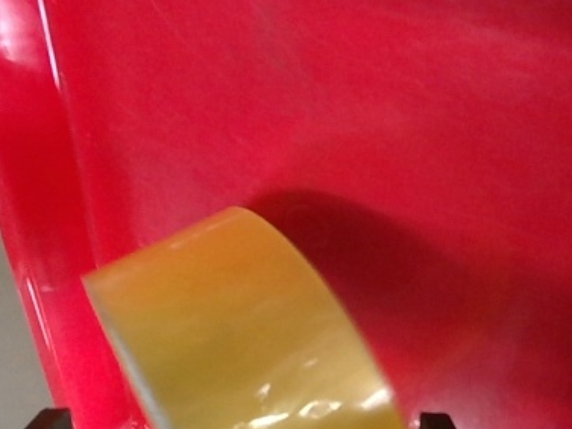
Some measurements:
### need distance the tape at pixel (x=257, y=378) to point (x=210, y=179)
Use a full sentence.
The distance from the tape at pixel (x=257, y=378) to point (x=210, y=179) is 8.7cm.

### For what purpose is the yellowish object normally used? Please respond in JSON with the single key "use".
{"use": "sticking things together or sealing packages"}

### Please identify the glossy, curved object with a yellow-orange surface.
It is a roll of adhesive tape.

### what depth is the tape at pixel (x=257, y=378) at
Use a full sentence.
Measured from the camera, the tape at pixel (x=257, y=378) is 14.3cm away.

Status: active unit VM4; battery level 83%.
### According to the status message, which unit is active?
Unit VM4.

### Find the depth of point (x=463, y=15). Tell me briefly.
The camera's distance to point (x=463, y=15) comes out to 13.9cm.

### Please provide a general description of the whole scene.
The image is a close view of a smooth, glossy red surface with a raised edge along the left side. A shiny yellow-orange object rests near the bottom and casts a dark shadow to its right. Small dark tips are visible at the lower edge, and a strip of grey appears at the lower left.

